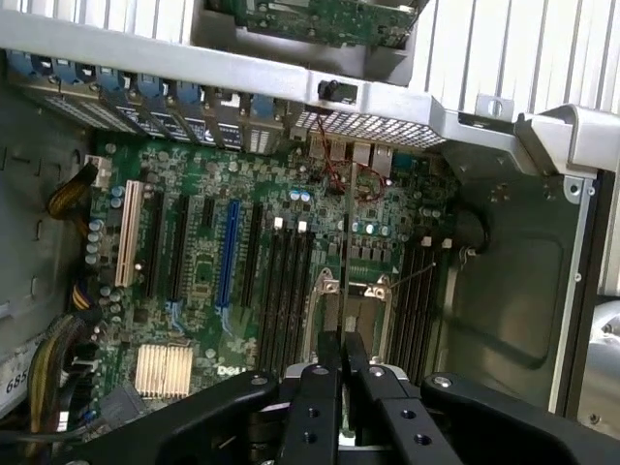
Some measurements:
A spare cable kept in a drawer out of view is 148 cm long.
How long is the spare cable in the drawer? The spare cable is 148 cm long.
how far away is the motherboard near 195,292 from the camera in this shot 338 millimeters
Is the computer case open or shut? The computer case is open, with its insides exposed.
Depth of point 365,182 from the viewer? 353 millimeters
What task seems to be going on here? Working on a computer's internal parts
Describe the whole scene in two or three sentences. A metal computer case is seen from above, with a green circuit board, several slots, a pale heatsink and bundles of cables inside. Black gripper fingers reach in from the bottom of the view. A ribbed, light-coloured surface is visible behind the case.
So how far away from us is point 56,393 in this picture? 258 millimeters
